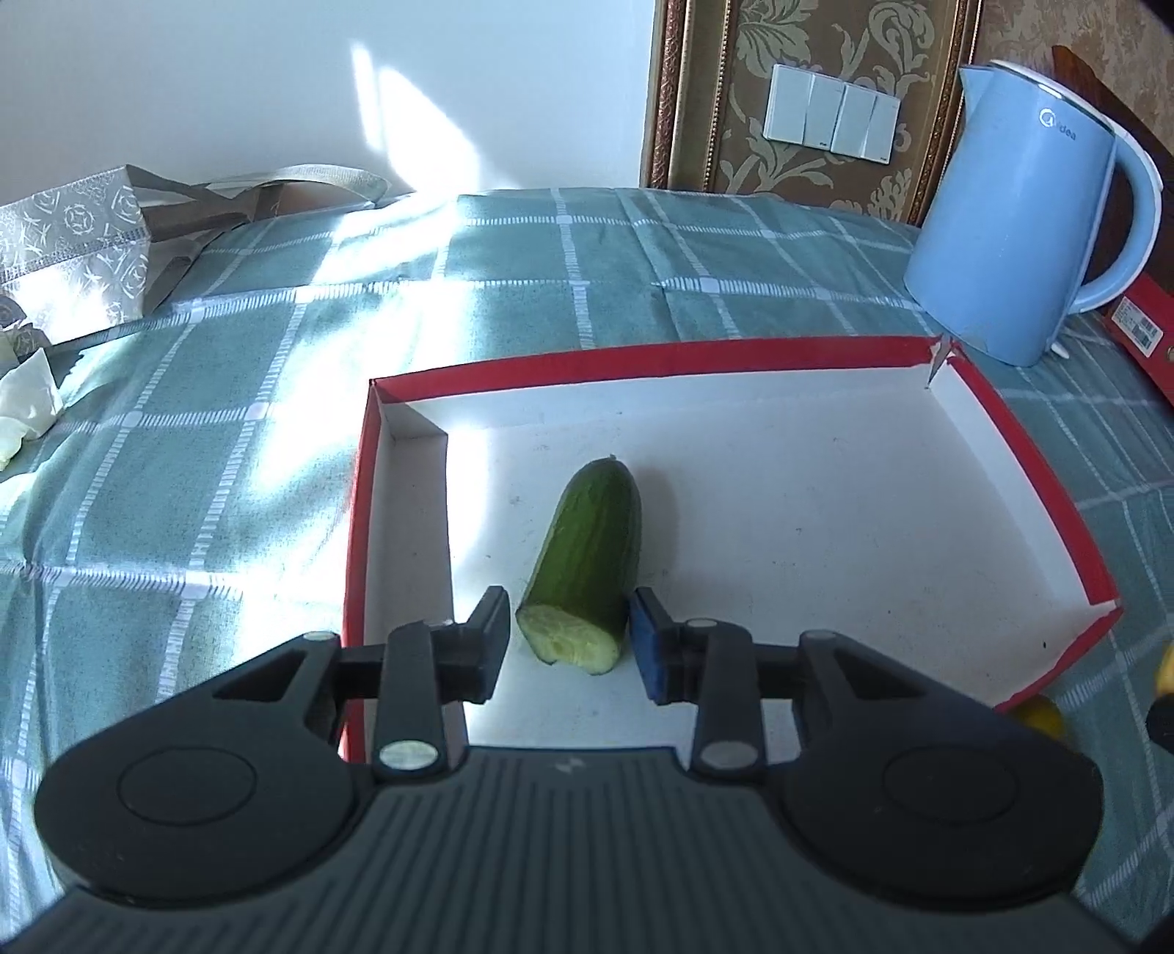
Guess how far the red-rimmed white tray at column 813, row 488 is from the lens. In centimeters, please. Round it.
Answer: 23 cm.
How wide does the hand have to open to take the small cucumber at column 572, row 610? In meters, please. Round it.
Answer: 0.03 m.
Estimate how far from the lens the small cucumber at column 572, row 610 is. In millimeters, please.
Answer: 153 mm.
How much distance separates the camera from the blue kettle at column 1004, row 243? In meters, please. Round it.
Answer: 0.29 m.
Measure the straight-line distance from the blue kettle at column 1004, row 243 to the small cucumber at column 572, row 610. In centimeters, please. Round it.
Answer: 41 cm.
